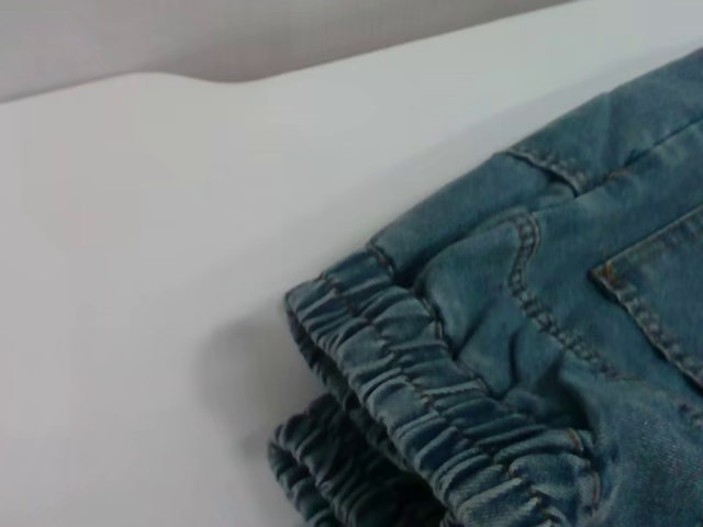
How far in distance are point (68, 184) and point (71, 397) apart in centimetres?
10.5

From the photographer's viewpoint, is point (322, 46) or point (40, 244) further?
point (322, 46)

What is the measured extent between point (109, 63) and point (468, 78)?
18.7cm

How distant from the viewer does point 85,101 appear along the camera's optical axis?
0.340 m

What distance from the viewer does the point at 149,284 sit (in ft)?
0.953

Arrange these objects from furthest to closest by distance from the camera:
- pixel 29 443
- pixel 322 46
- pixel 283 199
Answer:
pixel 322 46, pixel 283 199, pixel 29 443

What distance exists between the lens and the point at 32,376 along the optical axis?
0.269 metres

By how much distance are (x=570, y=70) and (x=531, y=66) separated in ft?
0.070

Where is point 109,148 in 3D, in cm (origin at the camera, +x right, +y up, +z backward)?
(-11.4, 5.8, -32.7)

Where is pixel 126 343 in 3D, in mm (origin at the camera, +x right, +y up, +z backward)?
(-89, -31, -277)

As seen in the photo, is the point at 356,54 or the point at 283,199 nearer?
the point at 283,199

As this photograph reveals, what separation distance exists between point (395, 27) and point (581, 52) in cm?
10.5

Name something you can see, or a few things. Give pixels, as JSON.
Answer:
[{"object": "gathered waistband", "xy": [439, 395]}]

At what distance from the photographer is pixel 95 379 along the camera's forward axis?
0.883 ft

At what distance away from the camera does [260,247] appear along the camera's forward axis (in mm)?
301

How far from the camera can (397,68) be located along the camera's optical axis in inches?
14.26

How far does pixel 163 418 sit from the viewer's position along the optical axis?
262 millimetres

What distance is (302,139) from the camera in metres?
0.334
